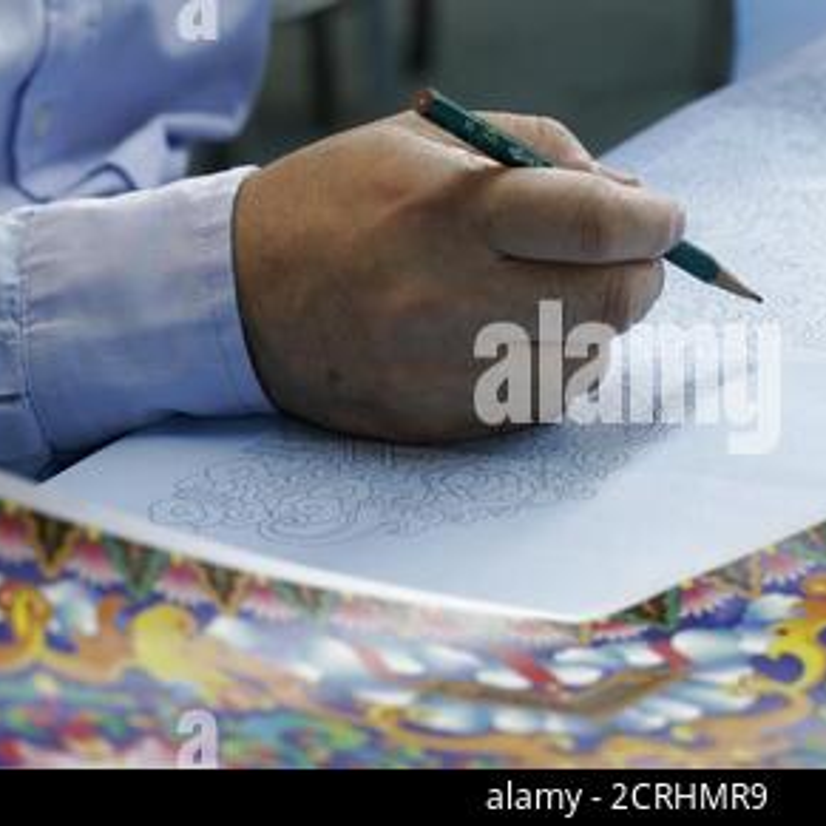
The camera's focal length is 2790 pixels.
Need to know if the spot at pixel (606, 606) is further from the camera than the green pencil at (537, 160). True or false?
false
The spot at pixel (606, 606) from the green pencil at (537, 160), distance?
roughly 15.5 cm
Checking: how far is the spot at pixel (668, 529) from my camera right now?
roughly 70.9 cm
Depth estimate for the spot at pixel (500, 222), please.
roughly 74.4 cm
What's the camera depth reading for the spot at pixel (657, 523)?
roughly 71.3 cm
